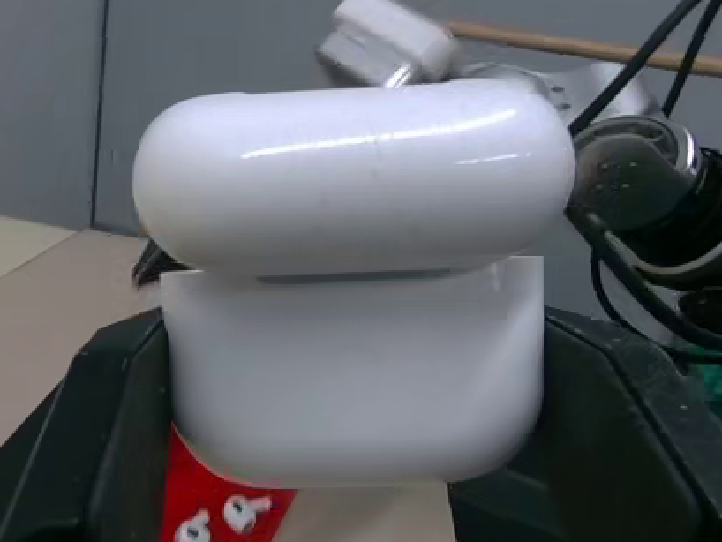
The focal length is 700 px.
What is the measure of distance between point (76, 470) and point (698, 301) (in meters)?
0.382

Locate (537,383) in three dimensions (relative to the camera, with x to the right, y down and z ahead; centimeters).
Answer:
(2.2, 1.4, 8.8)

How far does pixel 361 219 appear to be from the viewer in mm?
77

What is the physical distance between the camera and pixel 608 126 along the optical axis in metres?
0.348

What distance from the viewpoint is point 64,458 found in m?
0.061

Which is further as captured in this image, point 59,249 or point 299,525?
point 59,249

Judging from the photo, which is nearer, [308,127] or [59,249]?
[308,127]

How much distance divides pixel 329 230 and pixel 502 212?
0.019 m

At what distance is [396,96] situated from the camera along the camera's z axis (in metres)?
0.079

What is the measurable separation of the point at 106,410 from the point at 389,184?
3.8 cm

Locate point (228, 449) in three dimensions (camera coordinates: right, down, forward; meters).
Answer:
(-0.017, 0.023, 0.087)

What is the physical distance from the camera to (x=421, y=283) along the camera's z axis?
3.44 inches

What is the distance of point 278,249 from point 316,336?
0.048 ft

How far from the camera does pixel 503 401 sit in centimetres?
8.7

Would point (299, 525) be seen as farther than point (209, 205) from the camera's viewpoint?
Yes

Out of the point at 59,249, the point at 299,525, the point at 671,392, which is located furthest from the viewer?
the point at 59,249

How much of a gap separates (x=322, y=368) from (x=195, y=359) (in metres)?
0.016

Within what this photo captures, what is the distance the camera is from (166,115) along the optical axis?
7.8 centimetres

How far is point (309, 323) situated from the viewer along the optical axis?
0.087 m

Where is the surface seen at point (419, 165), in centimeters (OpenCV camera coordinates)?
(0.6, -1.1, 7.6)

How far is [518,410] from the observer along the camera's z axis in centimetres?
8.7

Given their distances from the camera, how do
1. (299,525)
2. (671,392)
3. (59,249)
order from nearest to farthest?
(671,392) → (299,525) → (59,249)

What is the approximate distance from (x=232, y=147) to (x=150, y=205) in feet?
0.036
